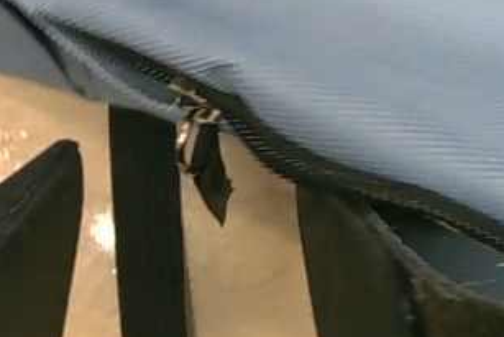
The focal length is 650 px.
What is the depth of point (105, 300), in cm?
24.0
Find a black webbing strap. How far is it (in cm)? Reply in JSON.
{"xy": [148, 318], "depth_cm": 23.3}
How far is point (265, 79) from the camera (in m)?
0.12
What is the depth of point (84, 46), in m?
0.13
